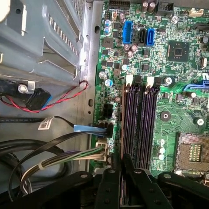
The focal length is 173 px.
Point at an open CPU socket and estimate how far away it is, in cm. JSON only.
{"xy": [193, 152], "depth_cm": 19.3}
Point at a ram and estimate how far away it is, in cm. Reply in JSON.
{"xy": [121, 126], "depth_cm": 18.4}
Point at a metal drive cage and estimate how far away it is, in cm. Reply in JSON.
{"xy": [26, 39], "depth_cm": 6.9}
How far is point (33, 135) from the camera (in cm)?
20.9
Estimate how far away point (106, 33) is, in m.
0.186
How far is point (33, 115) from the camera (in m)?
0.206
